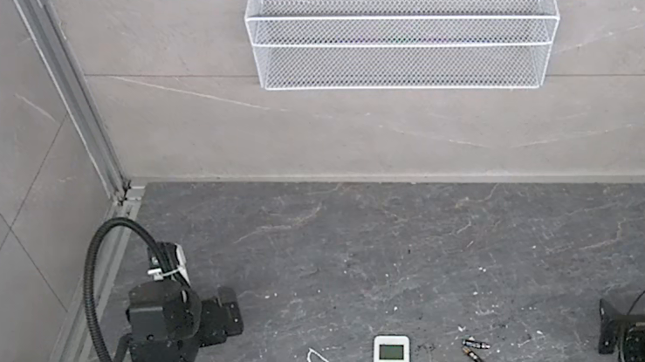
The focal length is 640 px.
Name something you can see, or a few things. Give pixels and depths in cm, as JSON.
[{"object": "white wire mesh basket", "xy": [347, 42], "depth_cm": 89.6}]
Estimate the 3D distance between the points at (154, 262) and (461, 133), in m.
0.627
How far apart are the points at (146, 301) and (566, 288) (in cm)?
68.6
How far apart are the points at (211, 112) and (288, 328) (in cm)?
41.6
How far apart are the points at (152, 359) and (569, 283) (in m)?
0.687
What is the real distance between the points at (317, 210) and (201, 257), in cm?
22.6
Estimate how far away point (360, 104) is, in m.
1.144
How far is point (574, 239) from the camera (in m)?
1.144
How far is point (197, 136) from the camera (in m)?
1.179
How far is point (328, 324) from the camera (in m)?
1.032
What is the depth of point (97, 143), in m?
1.163
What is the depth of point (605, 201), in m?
1.205
